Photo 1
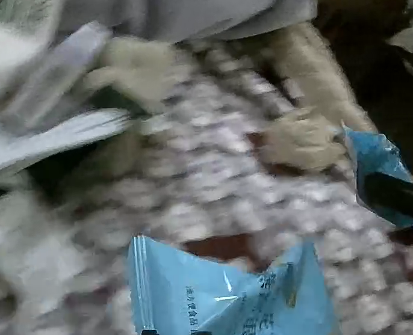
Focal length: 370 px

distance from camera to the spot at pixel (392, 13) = 51 inches
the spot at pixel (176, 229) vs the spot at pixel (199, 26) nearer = the spot at pixel (176, 229)
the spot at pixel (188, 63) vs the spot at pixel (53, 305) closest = the spot at pixel (53, 305)
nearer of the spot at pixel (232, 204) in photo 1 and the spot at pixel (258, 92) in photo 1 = the spot at pixel (232, 204) in photo 1
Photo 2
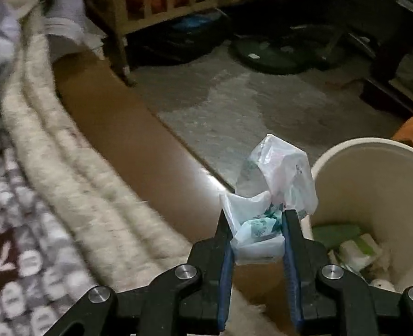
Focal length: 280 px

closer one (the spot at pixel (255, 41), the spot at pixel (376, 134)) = the spot at pixel (376, 134)
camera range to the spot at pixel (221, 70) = 42 inches
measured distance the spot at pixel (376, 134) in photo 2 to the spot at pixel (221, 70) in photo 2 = 25 inches
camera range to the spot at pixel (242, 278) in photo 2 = 7 inches
